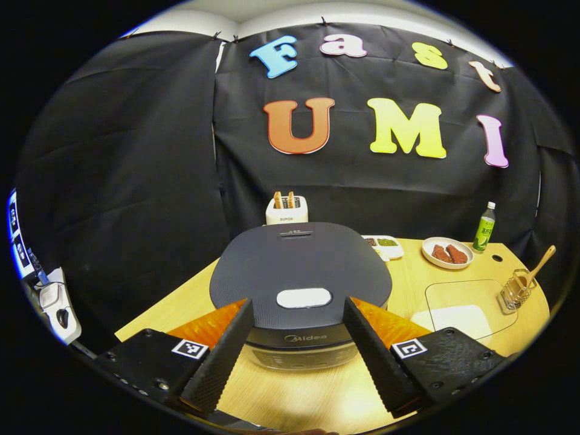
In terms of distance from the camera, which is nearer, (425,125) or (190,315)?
(190,315)

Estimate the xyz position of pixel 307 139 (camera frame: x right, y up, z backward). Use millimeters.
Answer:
(67, 361, -723)

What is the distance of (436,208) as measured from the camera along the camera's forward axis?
630 millimetres

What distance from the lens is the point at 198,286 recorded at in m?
0.428

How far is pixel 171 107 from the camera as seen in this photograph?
588 mm

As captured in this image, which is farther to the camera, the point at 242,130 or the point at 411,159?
the point at 242,130

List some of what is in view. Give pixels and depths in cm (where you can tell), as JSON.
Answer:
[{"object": "dark rice cooker", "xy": [299, 269], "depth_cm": 18.6}, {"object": "wooden spoon", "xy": [531, 274]}, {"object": "wire chopstick holder", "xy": [514, 291]}, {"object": "toaster", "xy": [287, 209], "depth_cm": 53.7}, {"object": "flat clear-lidded box", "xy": [457, 309]}, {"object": "green bottle", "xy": [484, 225]}]

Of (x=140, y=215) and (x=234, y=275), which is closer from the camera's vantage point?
(x=234, y=275)

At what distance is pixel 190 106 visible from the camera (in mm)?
659

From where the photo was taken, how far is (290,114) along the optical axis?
71.2 cm

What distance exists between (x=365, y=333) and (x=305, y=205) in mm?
520

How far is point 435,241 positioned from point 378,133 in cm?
51.0

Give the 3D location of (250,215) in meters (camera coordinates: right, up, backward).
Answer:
(-0.195, 0.012, -0.936)

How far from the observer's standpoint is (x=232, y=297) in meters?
0.151

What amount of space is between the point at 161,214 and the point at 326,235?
0.739 meters

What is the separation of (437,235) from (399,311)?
1.886 ft

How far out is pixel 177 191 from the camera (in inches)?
28.86

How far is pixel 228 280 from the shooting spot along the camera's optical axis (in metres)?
0.173
